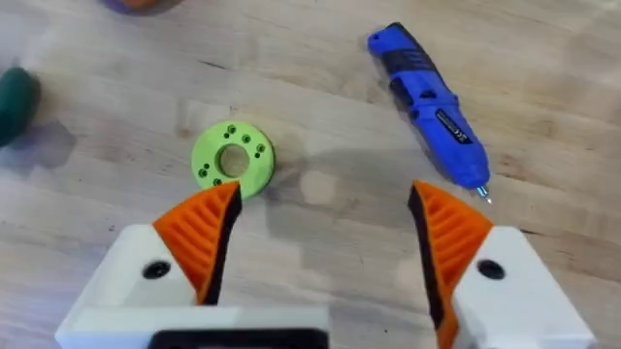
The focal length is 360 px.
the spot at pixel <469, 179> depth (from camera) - 382 mm
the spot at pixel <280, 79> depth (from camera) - 416 mm
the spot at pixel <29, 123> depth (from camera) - 403 mm
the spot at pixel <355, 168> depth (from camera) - 419 mm
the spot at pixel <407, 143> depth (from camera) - 421 mm
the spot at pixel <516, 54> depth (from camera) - 428 mm
